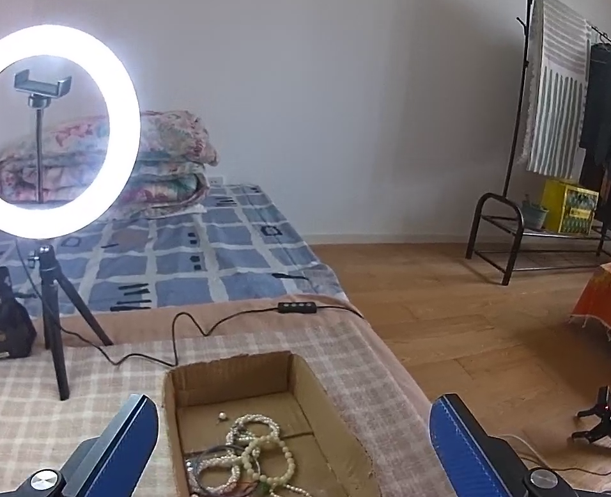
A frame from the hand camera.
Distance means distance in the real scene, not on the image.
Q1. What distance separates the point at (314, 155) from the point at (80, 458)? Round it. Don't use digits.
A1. one hundred seventy-six centimetres

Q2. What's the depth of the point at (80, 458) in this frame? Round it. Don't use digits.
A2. seven centimetres

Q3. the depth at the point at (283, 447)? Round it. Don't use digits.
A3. thirty-nine centimetres

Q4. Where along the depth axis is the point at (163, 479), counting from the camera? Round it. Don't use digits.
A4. thirty-four centimetres

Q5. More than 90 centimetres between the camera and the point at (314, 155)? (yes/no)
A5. yes

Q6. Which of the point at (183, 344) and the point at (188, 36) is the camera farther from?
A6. the point at (188, 36)

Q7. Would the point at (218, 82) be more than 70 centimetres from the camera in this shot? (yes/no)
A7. yes

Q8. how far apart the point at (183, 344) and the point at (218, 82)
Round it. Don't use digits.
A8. one hundred twenty-nine centimetres

